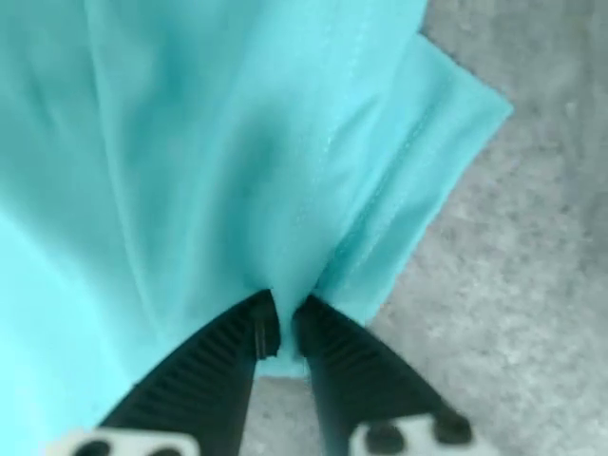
The spot at (206, 348) lies at roughly 10.4 cm from the camera.
The spot at (405, 107) lies at roughly 11.9 cm from the camera.
The spot at (539, 275) lies at roughly 15.1 cm from the camera.
The spot at (547, 197) lies at roughly 13.9 cm from the camera.
The spot at (351, 423) lies at roughly 8.2 cm from the camera.
The spot at (370, 127) lies at roughly 12.0 cm from the camera.
The z-distance from the camera to the spot at (164, 131) is 12.3 cm.
The straight-line distance between the spot at (164, 131) and the spot at (547, 197) is 12.1 cm.
